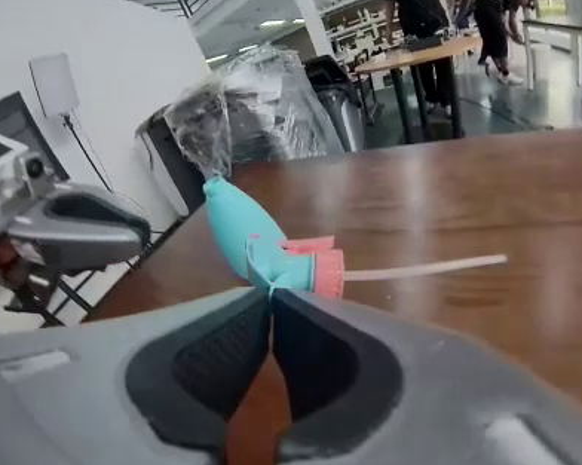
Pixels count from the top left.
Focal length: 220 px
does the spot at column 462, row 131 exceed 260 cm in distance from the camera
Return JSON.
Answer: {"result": false}
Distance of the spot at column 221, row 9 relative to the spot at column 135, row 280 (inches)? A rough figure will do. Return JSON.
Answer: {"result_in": 184}
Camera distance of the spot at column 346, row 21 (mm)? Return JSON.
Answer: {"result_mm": 2498}
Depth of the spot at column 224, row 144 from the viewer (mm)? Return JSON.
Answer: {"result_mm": 741}
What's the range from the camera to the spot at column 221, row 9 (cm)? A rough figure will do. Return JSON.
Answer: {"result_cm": 263}
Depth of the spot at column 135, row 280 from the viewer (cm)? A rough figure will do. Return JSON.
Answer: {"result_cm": 41}
